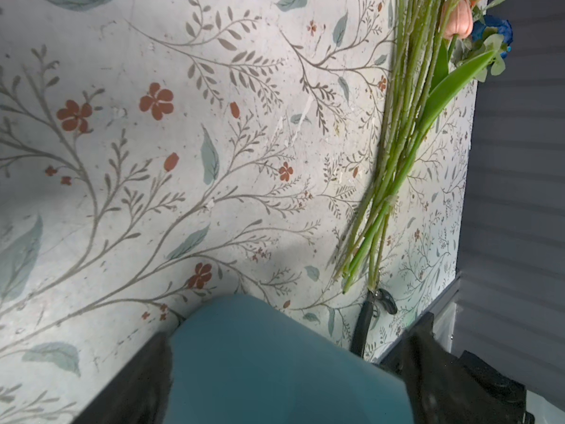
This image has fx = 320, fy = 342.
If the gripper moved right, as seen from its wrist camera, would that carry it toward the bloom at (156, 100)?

no

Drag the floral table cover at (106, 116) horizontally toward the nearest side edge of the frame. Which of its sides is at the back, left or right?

right

